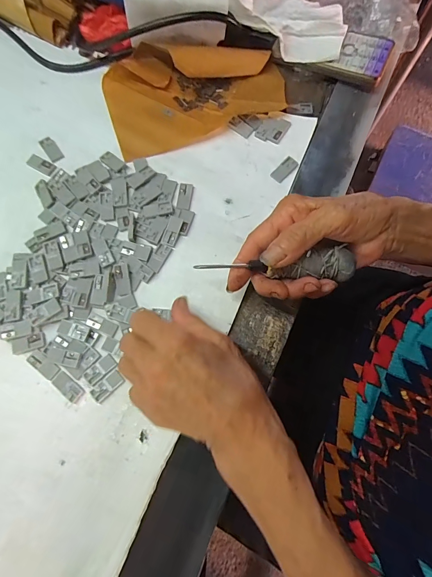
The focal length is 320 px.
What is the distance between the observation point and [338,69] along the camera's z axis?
0.350m

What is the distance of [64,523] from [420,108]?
1.544m

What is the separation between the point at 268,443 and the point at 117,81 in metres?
0.390

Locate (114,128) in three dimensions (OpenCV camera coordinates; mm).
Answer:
(-110, -173, 352)

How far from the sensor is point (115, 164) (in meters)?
0.337

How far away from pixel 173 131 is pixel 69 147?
11.3cm

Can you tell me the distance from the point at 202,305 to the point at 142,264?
68 mm

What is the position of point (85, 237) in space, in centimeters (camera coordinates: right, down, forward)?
(-12.5, -4.9, 31.2)

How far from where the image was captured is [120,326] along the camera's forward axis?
28.9 cm

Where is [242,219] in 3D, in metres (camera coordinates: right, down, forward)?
(0.026, -0.068, 0.320)

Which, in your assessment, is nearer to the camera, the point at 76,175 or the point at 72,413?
the point at 72,413

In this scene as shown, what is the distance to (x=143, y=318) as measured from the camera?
23.0 centimetres

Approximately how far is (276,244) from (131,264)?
0.140 meters

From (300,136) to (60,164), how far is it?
254mm

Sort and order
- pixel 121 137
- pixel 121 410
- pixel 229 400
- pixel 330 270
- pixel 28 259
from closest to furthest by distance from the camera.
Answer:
pixel 229 400, pixel 330 270, pixel 121 410, pixel 28 259, pixel 121 137

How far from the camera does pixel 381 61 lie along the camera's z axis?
34.4cm

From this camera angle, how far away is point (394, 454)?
0.228 metres

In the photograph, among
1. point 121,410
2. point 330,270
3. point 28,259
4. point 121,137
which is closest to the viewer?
point 330,270

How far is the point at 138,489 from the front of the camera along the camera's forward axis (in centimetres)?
25.1

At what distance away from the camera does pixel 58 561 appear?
24.1 centimetres

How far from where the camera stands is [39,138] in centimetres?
34.9

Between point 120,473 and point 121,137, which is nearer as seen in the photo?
point 120,473

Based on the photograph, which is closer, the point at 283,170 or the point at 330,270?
the point at 330,270
